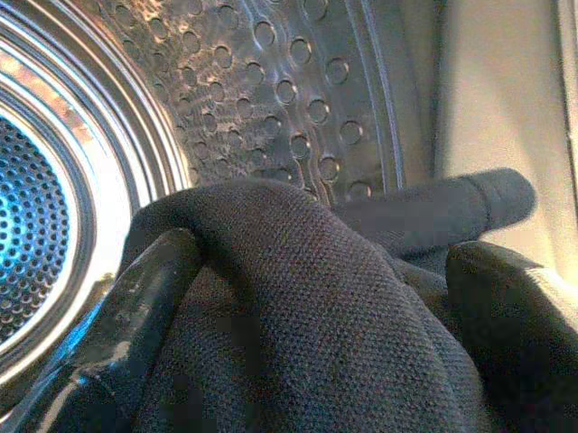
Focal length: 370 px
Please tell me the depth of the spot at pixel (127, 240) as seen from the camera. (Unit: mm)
113 mm
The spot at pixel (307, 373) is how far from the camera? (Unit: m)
0.063 m
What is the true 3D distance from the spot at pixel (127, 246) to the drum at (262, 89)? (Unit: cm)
28.8 cm
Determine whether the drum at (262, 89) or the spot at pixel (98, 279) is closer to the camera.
The drum at (262, 89)
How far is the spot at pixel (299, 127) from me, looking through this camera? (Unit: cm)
34.3 cm
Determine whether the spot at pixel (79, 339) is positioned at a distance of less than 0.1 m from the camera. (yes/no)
Yes
